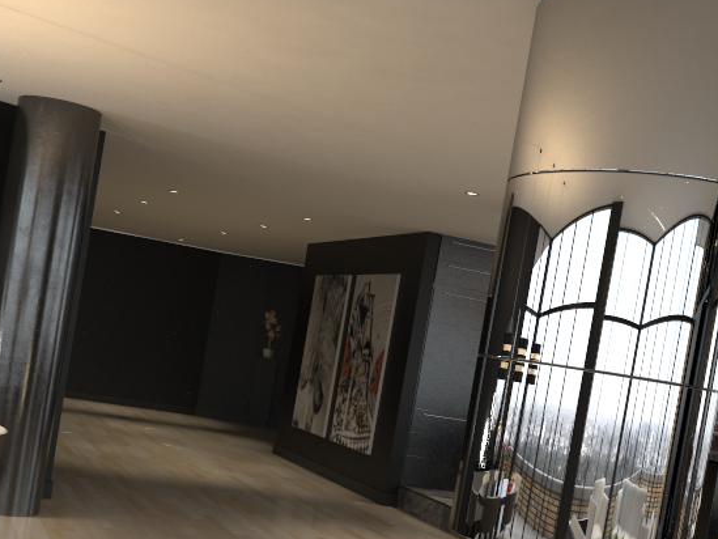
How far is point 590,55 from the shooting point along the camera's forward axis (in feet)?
11.9

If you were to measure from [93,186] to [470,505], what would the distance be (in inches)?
216

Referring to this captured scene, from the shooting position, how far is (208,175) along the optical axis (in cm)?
1006

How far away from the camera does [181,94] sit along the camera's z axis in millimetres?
6787

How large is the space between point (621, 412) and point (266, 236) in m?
11.7

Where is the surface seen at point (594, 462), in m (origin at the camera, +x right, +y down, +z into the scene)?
(0.69, 0.57, 3.37)

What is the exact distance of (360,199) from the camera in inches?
393

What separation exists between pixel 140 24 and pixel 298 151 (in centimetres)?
278

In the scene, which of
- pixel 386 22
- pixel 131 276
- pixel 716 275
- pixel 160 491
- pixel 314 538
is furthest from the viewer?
pixel 131 276

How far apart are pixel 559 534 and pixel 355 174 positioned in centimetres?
553

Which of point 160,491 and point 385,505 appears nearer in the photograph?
point 160,491

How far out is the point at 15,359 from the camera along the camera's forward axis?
7429 mm

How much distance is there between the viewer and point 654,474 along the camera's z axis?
333 cm

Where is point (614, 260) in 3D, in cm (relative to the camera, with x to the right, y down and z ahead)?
(75, -2, 344)

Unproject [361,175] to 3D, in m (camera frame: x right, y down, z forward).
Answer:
(0.02, -0.68, 8.68)

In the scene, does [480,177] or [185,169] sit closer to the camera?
[480,177]

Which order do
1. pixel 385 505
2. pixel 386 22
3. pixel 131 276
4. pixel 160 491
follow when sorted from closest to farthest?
pixel 386 22 < pixel 160 491 < pixel 385 505 < pixel 131 276

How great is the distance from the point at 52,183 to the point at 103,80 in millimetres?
1087

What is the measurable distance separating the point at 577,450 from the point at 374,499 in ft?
26.9

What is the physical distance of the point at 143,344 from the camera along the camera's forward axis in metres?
18.6

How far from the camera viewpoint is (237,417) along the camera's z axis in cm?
1892

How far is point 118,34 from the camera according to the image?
561cm

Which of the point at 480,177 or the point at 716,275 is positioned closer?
the point at 716,275
